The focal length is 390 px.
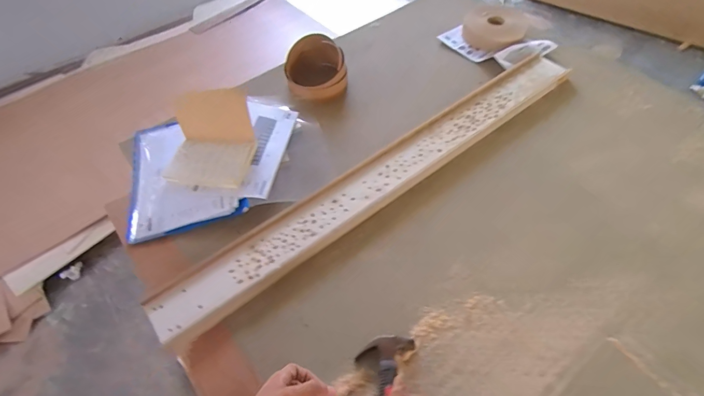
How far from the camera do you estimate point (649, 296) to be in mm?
690

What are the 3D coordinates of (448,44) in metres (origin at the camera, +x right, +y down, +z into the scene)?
(0.290, -0.459, 1.176)

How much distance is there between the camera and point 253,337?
2.335 feet

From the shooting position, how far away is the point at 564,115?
0.97 metres

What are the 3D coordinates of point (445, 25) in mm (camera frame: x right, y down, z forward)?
(283, -523, 1192)

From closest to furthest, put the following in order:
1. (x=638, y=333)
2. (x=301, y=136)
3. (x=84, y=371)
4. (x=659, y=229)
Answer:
(x=638, y=333)
(x=659, y=229)
(x=301, y=136)
(x=84, y=371)

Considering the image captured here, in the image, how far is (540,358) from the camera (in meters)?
0.66

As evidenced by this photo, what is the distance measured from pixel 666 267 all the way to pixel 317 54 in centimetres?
90.2

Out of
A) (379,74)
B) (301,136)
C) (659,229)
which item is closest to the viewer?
(659,229)

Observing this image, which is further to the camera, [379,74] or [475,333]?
[379,74]

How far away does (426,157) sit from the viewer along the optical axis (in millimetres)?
909

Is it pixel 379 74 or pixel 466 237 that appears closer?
pixel 466 237

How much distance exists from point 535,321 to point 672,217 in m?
0.38

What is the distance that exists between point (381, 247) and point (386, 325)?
16.0 cm

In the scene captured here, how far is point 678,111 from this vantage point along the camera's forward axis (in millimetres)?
970

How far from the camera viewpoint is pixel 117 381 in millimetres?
1388

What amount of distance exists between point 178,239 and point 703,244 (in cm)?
104.0

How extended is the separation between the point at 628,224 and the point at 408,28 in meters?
0.80

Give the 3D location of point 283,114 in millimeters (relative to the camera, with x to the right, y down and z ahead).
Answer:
(-171, -209, 984)

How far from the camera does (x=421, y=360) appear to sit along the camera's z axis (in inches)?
26.06

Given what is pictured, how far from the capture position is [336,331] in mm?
709

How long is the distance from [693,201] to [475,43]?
0.68m

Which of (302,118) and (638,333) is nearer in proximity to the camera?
(638,333)
